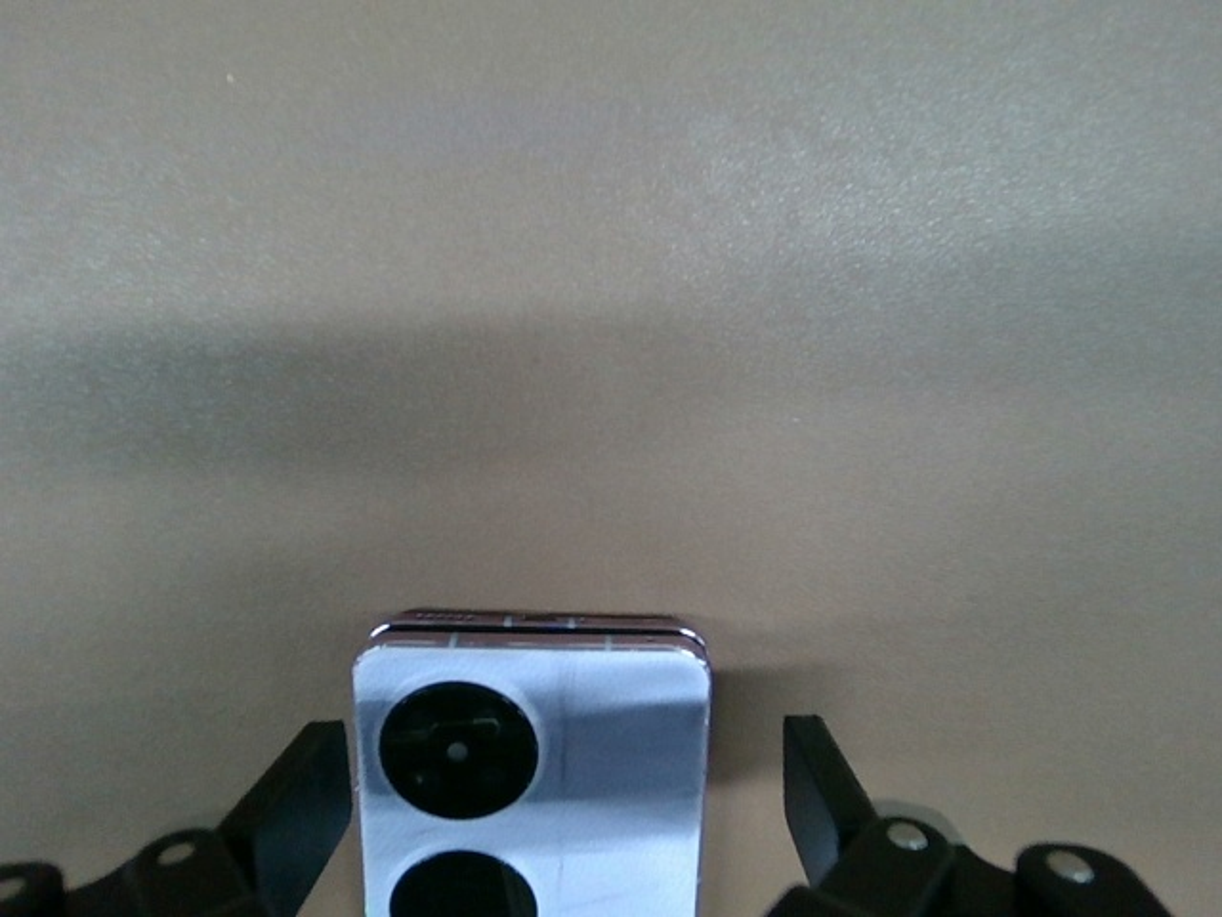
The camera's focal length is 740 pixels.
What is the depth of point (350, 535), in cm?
15.8
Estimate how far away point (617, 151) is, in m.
0.143
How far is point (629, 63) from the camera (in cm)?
14.0
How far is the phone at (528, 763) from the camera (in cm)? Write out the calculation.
Real size ~ 7.2 cm
Edges: (358, 763), (705, 763)
Size in the image = 705 - 358 = 347 px
Distance from the camera = focal length * real size / size in the image = 740 * 7.2 / 347 = 15.4 cm
